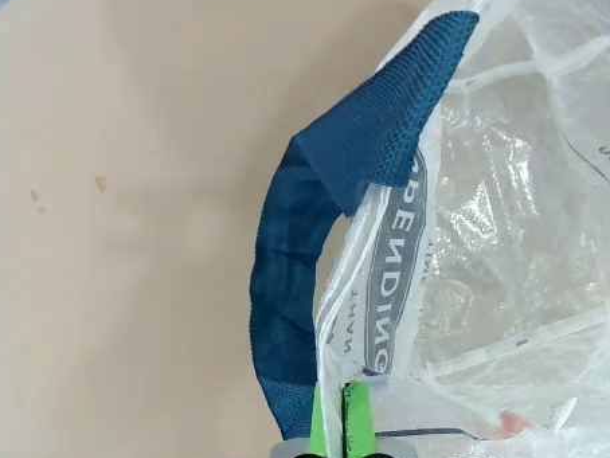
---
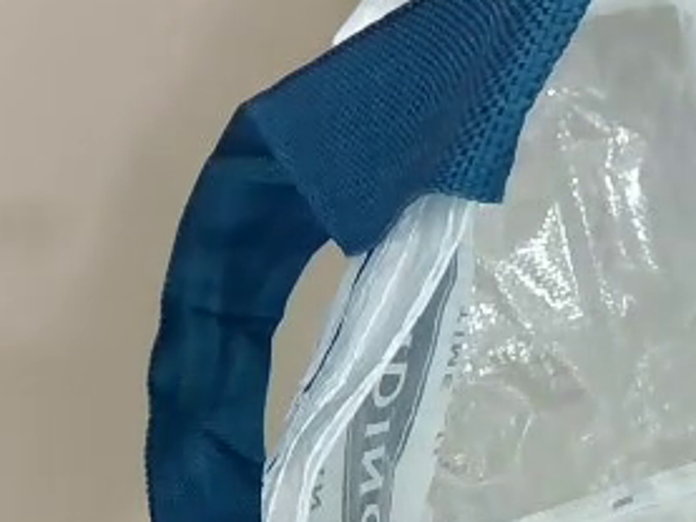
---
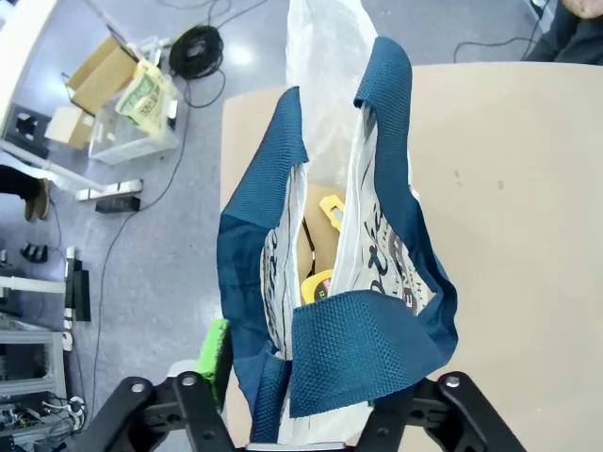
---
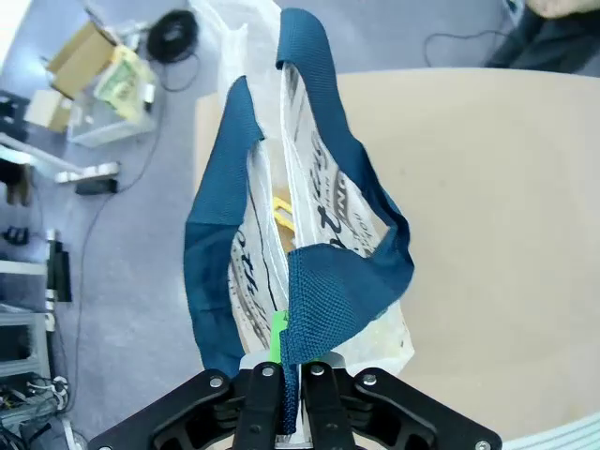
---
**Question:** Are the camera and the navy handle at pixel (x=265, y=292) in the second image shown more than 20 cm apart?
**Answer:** no

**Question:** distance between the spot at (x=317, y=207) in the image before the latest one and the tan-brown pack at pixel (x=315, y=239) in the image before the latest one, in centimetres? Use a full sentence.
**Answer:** The direct distance between the spot at (x=317, y=207) in the image before the latest one and the tan-brown pack at pixel (x=315, y=239) in the image before the latest one works out to 4.0 cm.

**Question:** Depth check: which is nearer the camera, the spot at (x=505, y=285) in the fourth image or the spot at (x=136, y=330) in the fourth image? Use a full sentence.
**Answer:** Measured from the camera, the closer of the spot at (x=505, y=285) in the fourth image and the spot at (x=136, y=330) in the fourth image is the spot at (x=505, y=285) in the fourth image.

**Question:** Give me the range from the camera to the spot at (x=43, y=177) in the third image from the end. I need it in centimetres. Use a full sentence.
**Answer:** By my estimate, the spot at (x=43, y=177) in the third image from the end is 35.3 cm from the camera.

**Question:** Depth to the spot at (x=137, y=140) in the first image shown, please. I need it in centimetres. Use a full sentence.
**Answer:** The depth of the spot at (x=137, y=140) in the first image shown is 35.7 cm.

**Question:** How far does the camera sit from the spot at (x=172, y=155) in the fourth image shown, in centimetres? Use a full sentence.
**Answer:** The estimated depth of the spot at (x=172, y=155) in the fourth image shown from the camera is 154.2 cm.

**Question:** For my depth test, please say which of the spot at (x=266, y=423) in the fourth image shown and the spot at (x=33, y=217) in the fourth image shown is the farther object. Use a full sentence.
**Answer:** Comparing the spot at (x=266, y=423) in the fourth image shown with the spot at (x=33, y=217) in the fourth image shown, the object at greater depth is the spot at (x=33, y=217) in the fourth image shown.

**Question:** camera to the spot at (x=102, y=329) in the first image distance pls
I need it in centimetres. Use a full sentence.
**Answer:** The distance between the lens and the spot at (x=102, y=329) in the first image is 35.8 cm.

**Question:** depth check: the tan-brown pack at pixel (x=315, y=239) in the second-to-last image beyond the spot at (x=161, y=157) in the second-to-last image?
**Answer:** no

